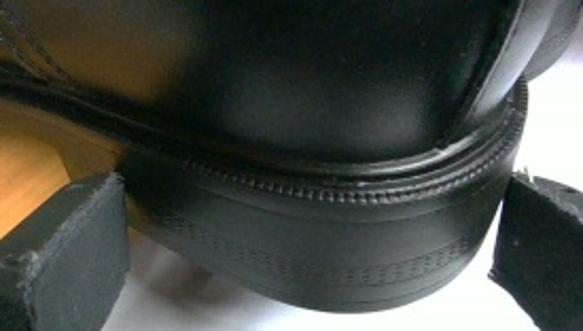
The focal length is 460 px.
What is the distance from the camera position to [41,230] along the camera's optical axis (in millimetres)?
70

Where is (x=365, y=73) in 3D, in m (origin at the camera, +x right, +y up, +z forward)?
(0.010, 0.012, 0.061)

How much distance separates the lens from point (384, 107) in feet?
0.210

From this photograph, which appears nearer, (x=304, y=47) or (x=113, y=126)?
(x=304, y=47)

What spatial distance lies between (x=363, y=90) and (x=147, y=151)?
1.56 inches

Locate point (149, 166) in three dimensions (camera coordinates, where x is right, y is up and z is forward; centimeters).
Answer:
(-2.6, 0.0, 8.2)

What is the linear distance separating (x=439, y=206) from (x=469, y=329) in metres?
0.085

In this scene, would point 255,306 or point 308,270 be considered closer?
point 308,270

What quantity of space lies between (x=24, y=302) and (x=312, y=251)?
1.71 inches

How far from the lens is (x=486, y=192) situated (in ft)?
0.261

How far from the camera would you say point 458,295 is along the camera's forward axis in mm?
146

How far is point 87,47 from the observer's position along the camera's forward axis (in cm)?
7.5

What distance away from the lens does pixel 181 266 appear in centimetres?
14.1

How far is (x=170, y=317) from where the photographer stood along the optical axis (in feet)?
0.439

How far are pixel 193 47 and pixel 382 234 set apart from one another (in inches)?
1.61

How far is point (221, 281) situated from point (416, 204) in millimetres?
85

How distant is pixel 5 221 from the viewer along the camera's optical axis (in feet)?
0.449

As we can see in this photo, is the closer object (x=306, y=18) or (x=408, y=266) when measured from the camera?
(x=306, y=18)

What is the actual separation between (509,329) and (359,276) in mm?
87

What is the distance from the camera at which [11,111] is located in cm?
9.5

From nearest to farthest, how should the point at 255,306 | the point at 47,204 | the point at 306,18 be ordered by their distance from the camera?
the point at 306,18 → the point at 47,204 → the point at 255,306

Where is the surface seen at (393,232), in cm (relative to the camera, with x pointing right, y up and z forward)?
(1.6, -1.1, 7.4)

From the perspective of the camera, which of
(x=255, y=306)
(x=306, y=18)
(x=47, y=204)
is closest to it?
(x=306, y=18)
